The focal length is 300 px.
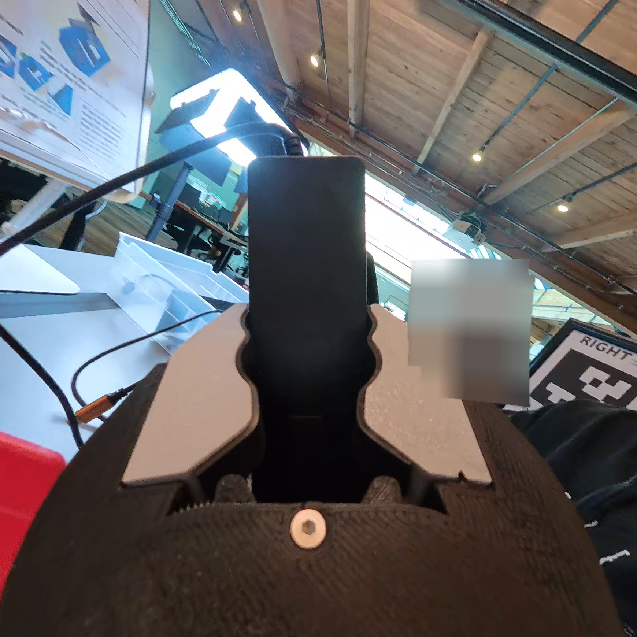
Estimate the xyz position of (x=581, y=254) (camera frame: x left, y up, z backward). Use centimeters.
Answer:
(-403.6, 98.1, -472.8)

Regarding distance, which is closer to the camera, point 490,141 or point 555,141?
point 555,141

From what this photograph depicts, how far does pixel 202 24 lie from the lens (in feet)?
14.82

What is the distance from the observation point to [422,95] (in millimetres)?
3772

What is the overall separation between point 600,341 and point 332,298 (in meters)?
0.88

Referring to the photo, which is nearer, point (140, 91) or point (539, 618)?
point (539, 618)

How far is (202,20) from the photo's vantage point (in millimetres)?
4452

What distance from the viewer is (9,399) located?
0.738 feet

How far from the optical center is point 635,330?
469.3 cm

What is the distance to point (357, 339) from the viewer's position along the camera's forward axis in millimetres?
112

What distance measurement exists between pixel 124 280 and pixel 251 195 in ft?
1.47

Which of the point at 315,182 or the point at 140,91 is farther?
the point at 140,91

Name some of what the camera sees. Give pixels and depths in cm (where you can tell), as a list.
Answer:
- orange-tipped USB cable (95, 409)
- flat black USB hub (306, 249): 10.8 cm

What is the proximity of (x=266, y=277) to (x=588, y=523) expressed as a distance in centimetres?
40.7

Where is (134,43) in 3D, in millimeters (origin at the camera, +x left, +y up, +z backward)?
(264, 391, -424)

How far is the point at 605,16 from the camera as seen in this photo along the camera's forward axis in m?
2.14

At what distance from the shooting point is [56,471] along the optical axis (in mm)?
108

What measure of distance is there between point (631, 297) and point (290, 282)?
21.711 ft
